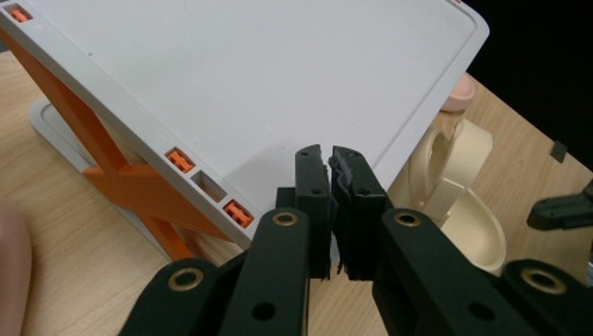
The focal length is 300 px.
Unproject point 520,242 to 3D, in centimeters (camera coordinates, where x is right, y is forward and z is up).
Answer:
(26.7, 35.8, -8.9)

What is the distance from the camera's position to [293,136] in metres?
0.12

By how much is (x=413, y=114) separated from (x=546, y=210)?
0.18 m

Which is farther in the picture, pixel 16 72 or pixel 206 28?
pixel 16 72

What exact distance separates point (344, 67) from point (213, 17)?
0.220 ft

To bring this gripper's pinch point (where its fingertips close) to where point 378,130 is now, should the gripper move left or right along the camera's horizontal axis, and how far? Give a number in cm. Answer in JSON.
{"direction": "right", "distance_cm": 2.7}

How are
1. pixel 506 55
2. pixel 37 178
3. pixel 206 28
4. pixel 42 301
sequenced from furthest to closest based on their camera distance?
pixel 506 55
pixel 37 178
pixel 42 301
pixel 206 28

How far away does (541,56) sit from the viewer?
51.4 centimetres

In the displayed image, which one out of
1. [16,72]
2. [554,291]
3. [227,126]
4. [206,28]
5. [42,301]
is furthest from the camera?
[16,72]

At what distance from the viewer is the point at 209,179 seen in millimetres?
101

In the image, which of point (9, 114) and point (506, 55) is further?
point (506, 55)

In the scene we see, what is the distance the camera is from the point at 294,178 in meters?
0.11

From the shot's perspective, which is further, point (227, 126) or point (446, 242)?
point (227, 126)

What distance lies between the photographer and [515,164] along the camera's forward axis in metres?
0.43

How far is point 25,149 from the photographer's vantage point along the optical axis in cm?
25.2

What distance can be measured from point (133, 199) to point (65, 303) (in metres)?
0.11

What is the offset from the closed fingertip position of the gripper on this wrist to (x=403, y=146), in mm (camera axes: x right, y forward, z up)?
(38, 23, 12)

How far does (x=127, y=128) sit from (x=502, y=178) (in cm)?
45.3

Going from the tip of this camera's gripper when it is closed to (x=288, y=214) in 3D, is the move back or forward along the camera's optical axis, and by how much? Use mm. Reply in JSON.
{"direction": "back", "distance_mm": 40}

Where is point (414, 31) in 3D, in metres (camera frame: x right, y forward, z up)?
(0.074, 0.188, 0.085)

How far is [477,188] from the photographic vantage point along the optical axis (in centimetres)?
38.3

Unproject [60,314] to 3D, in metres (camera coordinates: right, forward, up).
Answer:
(-0.161, 0.206, -0.100)

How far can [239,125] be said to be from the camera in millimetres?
118

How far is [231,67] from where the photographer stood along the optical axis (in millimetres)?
130

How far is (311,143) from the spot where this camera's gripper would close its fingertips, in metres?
0.02

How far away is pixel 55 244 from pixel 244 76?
0.21 metres
